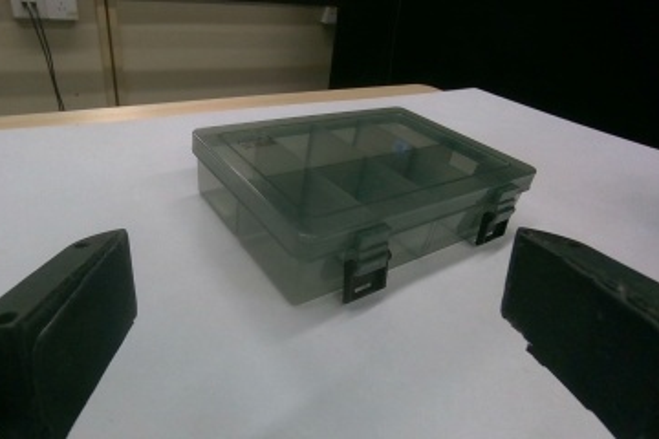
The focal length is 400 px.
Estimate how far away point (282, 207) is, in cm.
19.5
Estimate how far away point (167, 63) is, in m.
1.46
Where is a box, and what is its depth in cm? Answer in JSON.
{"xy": [434, 187], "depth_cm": 23.1}
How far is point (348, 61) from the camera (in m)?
1.43
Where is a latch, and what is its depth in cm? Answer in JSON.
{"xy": [367, 266], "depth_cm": 19.8}
